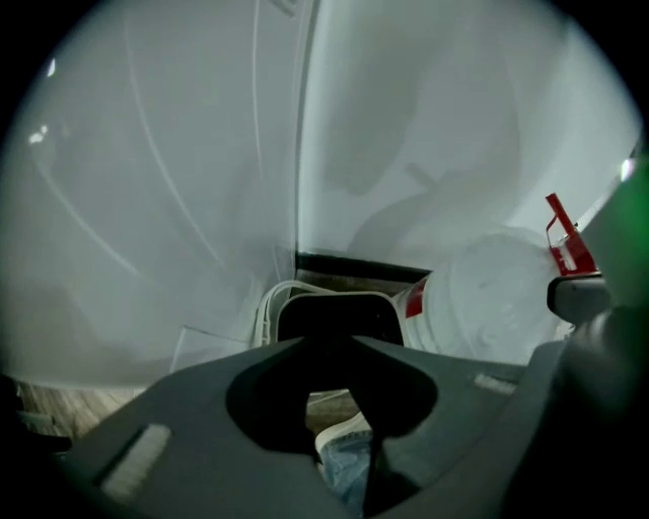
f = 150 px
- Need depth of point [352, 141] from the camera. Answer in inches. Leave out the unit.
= 7.7
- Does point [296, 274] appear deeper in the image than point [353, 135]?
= yep
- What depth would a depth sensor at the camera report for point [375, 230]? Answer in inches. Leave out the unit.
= 13.8
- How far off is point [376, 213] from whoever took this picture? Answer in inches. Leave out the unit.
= 12.1
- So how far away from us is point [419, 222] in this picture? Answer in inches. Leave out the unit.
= 12.4
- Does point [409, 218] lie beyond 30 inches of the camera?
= nope
